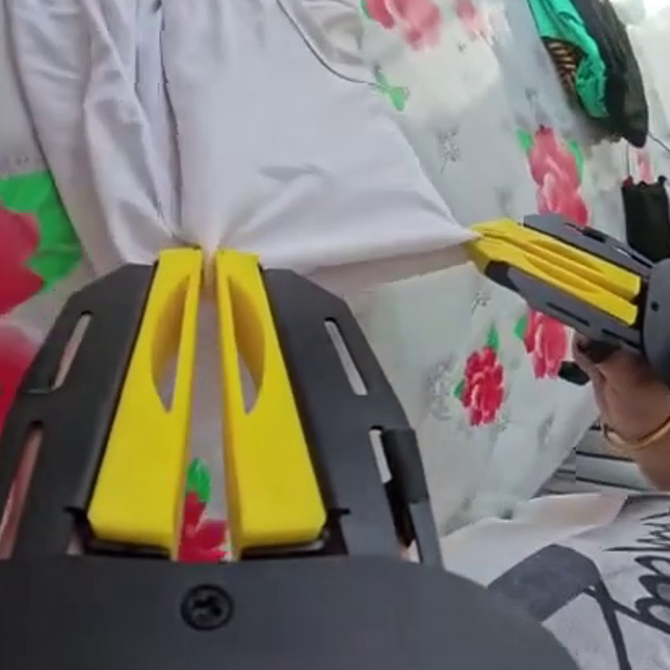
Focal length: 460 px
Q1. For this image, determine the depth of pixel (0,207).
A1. 168 millimeters

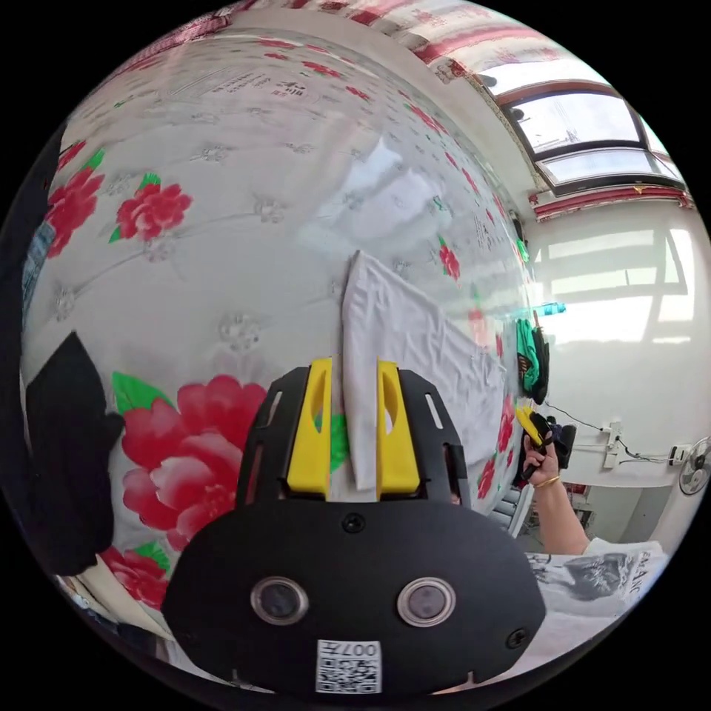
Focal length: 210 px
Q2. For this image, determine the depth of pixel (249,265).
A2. 157 millimeters

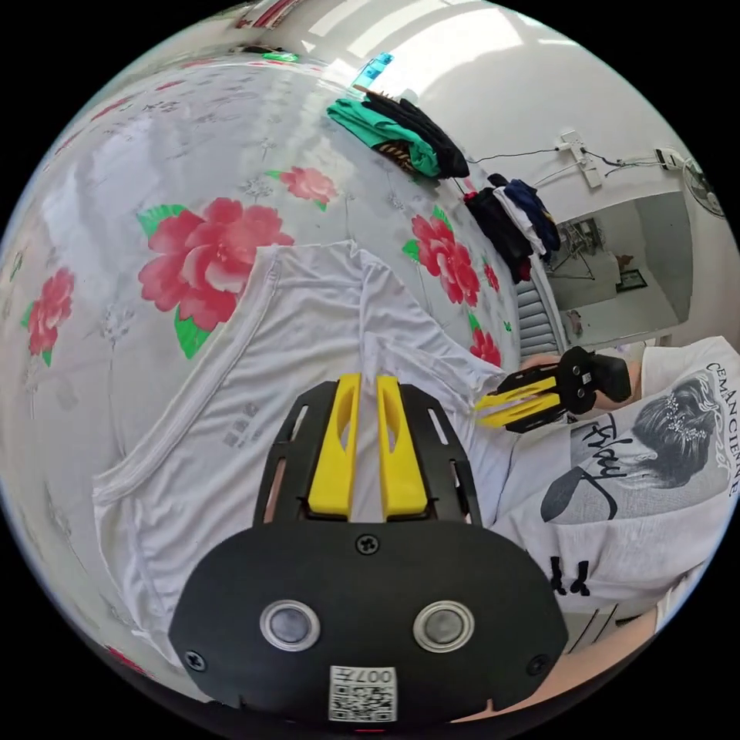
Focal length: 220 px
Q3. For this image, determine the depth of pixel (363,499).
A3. 168 millimeters

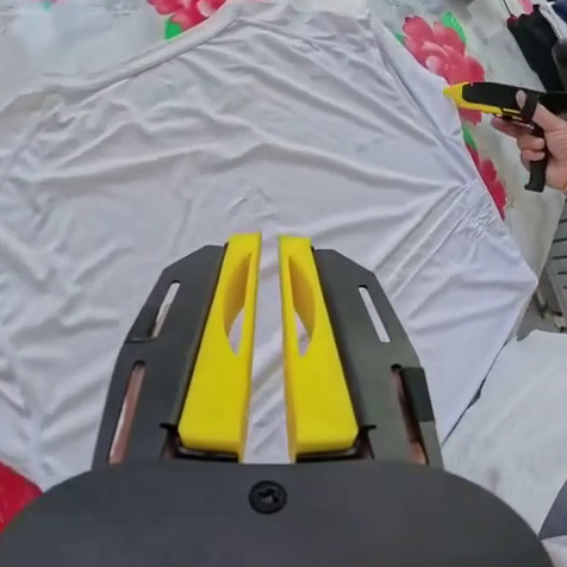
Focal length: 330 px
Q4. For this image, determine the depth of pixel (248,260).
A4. 111 millimeters

